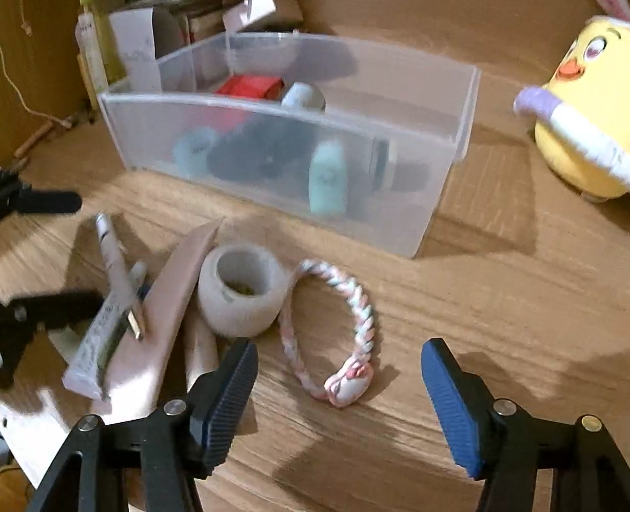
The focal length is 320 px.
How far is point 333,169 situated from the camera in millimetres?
149

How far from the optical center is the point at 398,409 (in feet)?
0.396

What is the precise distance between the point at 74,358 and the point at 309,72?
292 mm

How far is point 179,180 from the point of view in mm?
226

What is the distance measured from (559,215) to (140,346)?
11.37 inches

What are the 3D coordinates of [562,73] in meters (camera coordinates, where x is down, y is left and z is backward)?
(-0.160, -0.206, -0.173)

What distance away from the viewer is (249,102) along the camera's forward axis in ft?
0.462

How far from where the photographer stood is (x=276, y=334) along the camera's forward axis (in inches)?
5.74

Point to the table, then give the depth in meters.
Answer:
[522,315], 0.145 meters

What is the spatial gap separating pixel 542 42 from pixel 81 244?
478 mm

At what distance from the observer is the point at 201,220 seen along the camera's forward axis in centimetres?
19.7

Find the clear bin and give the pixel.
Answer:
(446, 151)

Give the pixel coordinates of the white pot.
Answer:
[240, 290]

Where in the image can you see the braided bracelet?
[328,326]

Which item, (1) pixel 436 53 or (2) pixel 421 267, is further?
(1) pixel 436 53

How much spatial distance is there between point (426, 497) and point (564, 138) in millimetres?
240

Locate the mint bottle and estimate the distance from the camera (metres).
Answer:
(326, 177), 0.156 metres

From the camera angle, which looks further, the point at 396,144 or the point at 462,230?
the point at 462,230

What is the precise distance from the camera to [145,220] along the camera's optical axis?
201 mm

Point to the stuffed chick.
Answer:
(609, 120)

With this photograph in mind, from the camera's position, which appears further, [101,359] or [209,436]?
[101,359]

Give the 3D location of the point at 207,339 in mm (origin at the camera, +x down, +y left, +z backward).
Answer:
(36, 48, -130)

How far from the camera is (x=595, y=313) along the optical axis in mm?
139
